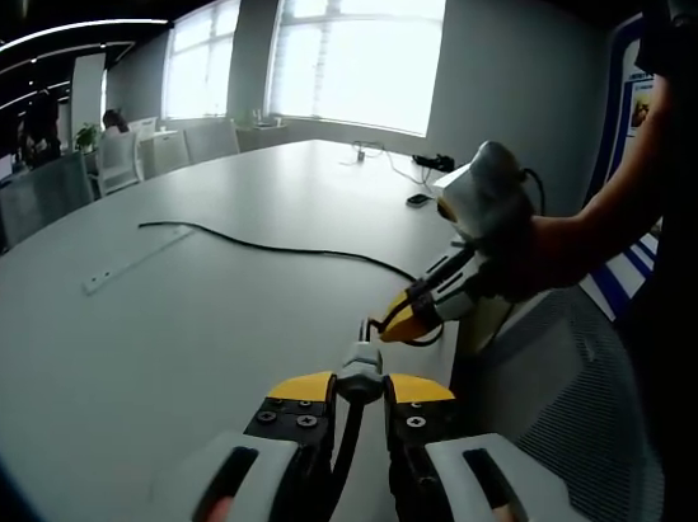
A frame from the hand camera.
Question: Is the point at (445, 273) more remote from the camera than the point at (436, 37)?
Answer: nope

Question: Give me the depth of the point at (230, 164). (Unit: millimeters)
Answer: 1110mm

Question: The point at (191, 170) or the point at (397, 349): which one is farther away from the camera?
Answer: the point at (191, 170)

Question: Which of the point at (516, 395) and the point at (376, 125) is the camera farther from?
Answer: the point at (376, 125)

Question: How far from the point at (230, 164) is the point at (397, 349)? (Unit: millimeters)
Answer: 1136mm

